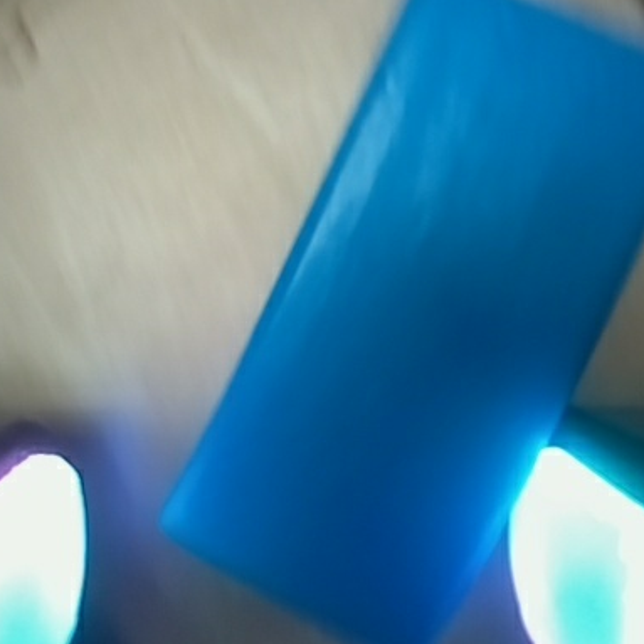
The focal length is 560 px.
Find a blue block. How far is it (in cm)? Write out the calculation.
Pixel: (434, 303)
Edges: (294, 607), (573, 19)
Size in pixels = sqrt((573 - 294)^2 + (607 - 19)^2) = 651 px
Physical size ≈ 6.2 cm
Depth = focal length * physical size / size in pixels = 560 * 6.2 / 651 = 5.3 cm
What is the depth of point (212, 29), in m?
0.066
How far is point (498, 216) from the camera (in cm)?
5.1
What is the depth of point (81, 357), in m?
0.068
